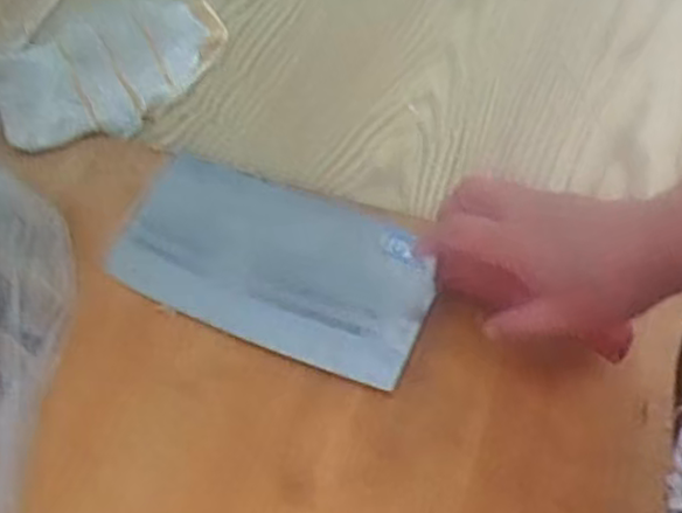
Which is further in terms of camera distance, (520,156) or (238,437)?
(520,156)

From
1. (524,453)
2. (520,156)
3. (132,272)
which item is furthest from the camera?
(520,156)

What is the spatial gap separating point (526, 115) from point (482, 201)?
21.0 cm

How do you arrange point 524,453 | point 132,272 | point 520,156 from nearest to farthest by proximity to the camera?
point 524,453
point 132,272
point 520,156

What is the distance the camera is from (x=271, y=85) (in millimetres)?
643

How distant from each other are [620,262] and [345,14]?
1.195 feet

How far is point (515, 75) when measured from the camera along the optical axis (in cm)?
65.4

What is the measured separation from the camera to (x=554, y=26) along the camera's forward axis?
682 millimetres

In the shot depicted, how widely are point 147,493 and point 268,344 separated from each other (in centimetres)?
11.0

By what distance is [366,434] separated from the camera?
1.579 feet

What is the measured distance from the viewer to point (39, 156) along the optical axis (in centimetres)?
58.1

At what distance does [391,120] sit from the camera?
0.62 metres

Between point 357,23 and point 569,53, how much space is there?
0.17 meters

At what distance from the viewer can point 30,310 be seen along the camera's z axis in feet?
1.66

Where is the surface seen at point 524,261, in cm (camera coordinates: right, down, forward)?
(9.4, 0.2, 42.8)

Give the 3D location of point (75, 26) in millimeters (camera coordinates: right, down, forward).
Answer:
(-207, -179, 645)

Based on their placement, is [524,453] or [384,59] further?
[384,59]

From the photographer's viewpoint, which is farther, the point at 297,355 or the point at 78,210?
the point at 78,210

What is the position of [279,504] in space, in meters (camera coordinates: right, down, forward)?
(-0.034, 0.137, 0.464)

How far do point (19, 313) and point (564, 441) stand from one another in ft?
1.08

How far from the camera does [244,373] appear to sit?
1.660 ft

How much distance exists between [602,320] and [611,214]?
2.14 inches

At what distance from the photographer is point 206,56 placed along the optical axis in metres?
0.64
